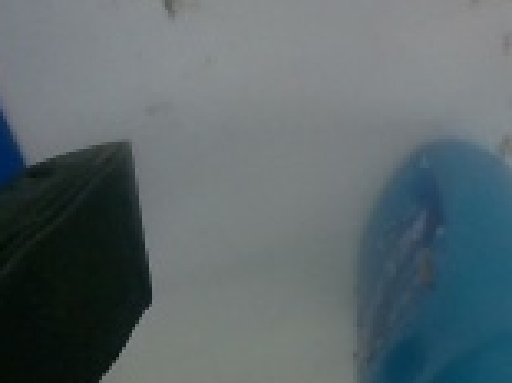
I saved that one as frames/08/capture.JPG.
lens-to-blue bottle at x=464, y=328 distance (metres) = 0.16
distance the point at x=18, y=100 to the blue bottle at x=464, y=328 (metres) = 0.21
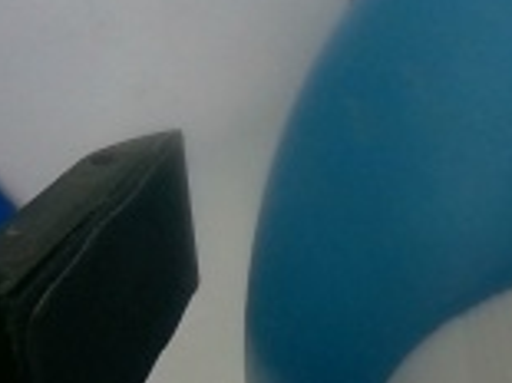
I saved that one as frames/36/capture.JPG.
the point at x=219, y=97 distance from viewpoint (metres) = 0.22
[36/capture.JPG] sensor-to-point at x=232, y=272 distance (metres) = 0.25
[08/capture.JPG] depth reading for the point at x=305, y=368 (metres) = 0.33
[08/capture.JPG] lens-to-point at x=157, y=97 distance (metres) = 0.30
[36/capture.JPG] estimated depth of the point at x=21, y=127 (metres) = 0.24
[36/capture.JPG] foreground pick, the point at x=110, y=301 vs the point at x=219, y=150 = point at x=110, y=301
